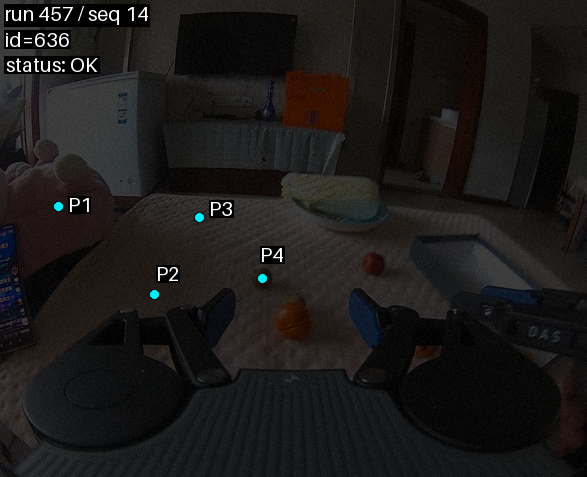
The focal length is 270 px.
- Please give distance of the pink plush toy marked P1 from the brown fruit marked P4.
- about 31.1 cm
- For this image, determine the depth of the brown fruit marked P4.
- about 33.9 cm
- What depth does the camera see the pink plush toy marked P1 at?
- about 27.8 cm
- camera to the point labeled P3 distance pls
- about 50.1 cm
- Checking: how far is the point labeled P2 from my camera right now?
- about 30.1 cm
